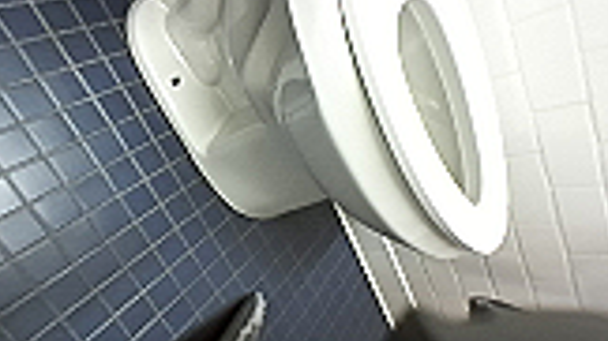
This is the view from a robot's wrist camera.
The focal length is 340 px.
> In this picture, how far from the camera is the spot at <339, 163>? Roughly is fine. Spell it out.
Thirty-seven centimetres.
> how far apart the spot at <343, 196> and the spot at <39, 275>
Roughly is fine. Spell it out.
Forty-four centimetres.
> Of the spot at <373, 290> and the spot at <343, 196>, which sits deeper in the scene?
The spot at <373, 290>.
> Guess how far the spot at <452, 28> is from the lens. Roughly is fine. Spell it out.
Forty-eight centimetres.
